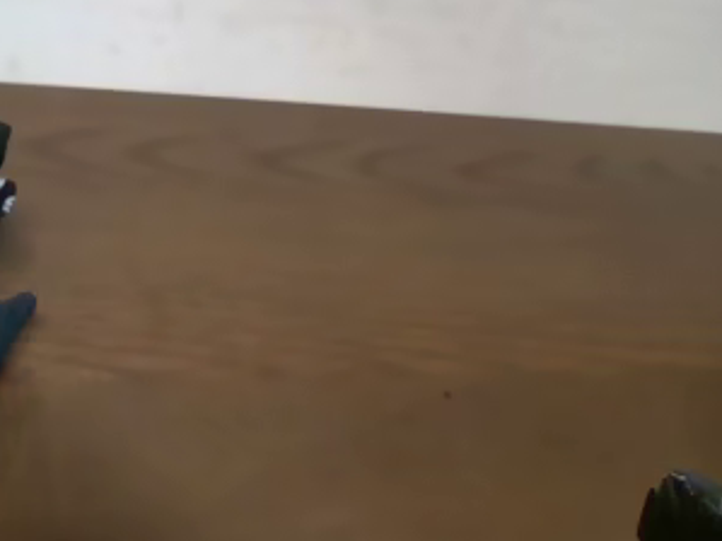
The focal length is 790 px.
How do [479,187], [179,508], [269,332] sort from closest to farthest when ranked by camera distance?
1. [179,508]
2. [269,332]
3. [479,187]

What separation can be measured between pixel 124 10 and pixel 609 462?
53.3 centimetres

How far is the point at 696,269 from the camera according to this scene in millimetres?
733

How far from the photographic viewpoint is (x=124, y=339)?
51.0cm

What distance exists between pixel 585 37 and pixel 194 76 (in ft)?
1.293

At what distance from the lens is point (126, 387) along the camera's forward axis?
483 millimetres

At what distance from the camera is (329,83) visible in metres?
0.772

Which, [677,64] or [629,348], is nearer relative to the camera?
[629,348]

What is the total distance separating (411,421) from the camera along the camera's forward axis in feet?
1.718

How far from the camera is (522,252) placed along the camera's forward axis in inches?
27.09

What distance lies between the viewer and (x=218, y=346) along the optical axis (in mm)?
527

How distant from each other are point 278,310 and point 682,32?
0.542m

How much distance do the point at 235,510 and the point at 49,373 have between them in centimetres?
14.6

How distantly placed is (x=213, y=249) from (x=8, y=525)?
10.08 inches

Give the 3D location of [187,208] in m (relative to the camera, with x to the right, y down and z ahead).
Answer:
(-0.142, -0.050, 0.622)

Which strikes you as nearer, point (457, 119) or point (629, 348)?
point (629, 348)

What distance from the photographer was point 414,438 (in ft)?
1.687

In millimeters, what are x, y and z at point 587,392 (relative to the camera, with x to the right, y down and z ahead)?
(159, 86, 585)

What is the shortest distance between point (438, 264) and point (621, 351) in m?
0.153

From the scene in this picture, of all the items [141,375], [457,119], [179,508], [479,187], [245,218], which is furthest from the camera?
[457,119]

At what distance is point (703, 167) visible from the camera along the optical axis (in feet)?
2.887

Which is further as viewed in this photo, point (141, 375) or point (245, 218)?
point (245, 218)

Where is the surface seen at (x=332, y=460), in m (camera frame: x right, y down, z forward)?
(-0.019, 0.115, 0.485)
